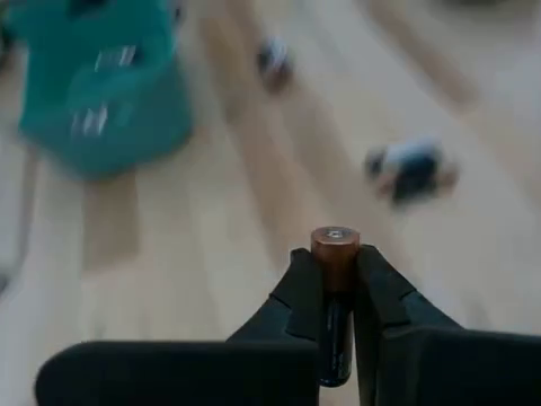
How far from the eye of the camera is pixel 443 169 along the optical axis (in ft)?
0.803

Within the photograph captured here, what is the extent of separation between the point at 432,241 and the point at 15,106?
1.461ft

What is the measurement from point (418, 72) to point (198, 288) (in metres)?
0.261

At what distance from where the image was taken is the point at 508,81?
29.4cm

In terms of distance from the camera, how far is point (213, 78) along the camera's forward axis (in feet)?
1.220

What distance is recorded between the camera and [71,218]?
0.301 metres

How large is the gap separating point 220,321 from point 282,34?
0.308 metres

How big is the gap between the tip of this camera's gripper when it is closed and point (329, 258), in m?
0.017

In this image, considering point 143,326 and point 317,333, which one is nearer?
point 317,333

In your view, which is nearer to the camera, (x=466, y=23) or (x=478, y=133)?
(x=478, y=133)

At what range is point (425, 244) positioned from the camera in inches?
9.06

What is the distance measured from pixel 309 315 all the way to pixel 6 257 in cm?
31.1

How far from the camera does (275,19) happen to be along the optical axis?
41.2cm

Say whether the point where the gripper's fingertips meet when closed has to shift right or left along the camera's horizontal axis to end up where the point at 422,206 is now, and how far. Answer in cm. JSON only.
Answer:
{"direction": "right", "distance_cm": 8.9}

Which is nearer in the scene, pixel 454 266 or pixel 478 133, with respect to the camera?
pixel 454 266

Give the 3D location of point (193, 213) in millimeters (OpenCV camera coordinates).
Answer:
(-58, 8, 280)

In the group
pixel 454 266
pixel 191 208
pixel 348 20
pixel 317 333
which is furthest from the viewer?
pixel 348 20

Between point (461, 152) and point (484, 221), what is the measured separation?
5.9cm

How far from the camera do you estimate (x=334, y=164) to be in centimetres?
28.1

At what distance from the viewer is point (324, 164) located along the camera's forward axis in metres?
0.283

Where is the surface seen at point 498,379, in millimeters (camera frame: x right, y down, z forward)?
(21, 16, 33)

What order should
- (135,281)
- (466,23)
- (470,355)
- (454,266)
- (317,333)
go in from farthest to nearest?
(466,23)
(135,281)
(454,266)
(317,333)
(470,355)

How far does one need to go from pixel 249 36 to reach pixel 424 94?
8.00 inches

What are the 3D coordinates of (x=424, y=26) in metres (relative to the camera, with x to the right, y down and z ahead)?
(0.153, -0.176, 0.356)

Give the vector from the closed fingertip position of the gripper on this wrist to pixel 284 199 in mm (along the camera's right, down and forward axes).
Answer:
(-4, -22, 162)

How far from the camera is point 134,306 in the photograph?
0.245 metres

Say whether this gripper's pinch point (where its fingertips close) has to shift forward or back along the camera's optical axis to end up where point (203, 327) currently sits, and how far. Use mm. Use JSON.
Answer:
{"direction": "forward", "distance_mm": 120}
